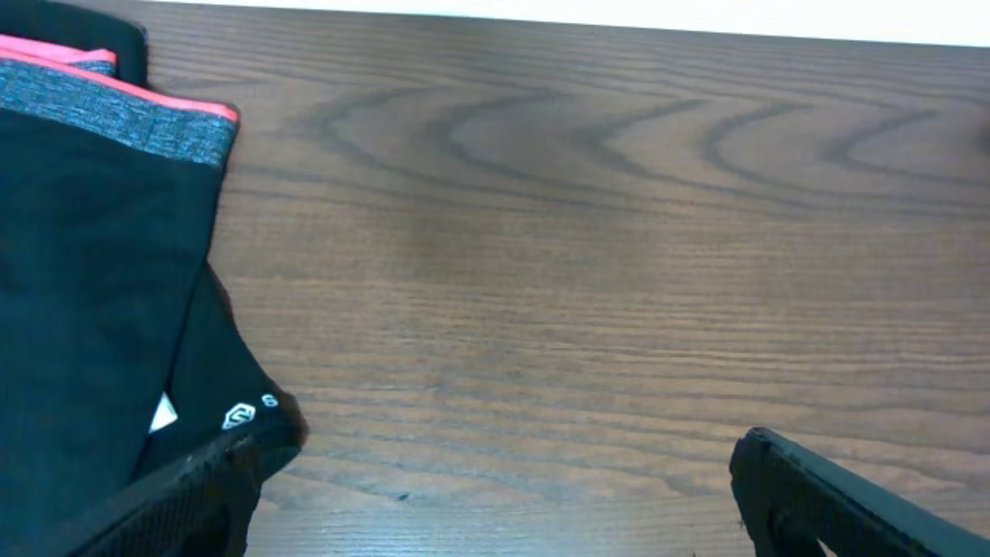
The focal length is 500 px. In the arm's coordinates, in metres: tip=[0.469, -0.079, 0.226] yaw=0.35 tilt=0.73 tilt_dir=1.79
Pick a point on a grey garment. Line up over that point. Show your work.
Grey garment: at (47, 93)
Where the gripper would land: (455, 427)
Error right in the image ≈ -0.265 m
Error up in the image ≈ 0.200 m
Image right, in the arm's axes = (cos(yaw), sin(yaw)) = (cos(0.35), sin(0.35)) = (0.939, 0.343)
Image up, in the arm's axes = (-sin(yaw), cos(yaw)) = (-0.343, 0.939)
Move = error right × image right + error up × image up = -0.265 × (0.939, 0.343) + 0.200 × (-0.343, 0.939) = (-0.317, 0.097) m
Target = tip + move = (0.469, -0.079) + (-0.317, 0.097) = (0.152, 0.018) m
Distance to move = √((-0.317)² + 0.097²) = 0.332 m
Lined up to begin with (within 0.02 m)? 0.332 ≥ 0.02, so no
